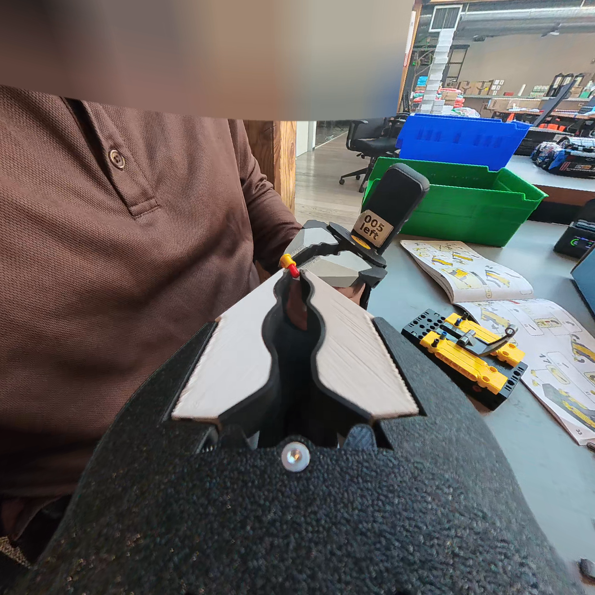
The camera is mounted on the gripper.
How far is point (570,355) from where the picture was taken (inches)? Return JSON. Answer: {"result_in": 11.1}
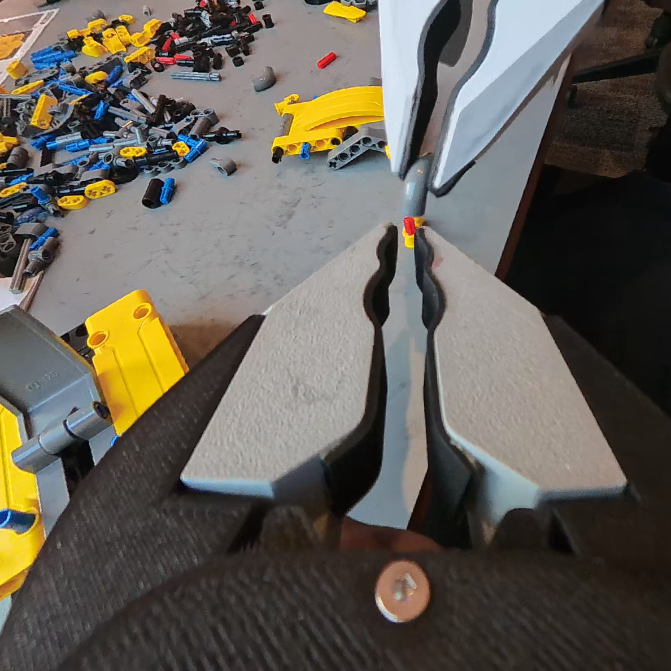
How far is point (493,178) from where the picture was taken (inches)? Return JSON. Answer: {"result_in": 8.3}
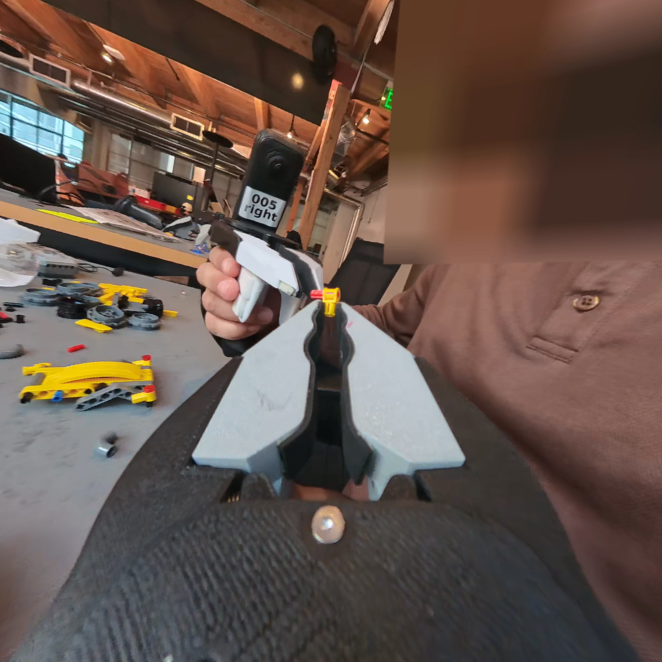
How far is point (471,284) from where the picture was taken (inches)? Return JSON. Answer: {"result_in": 9.9}
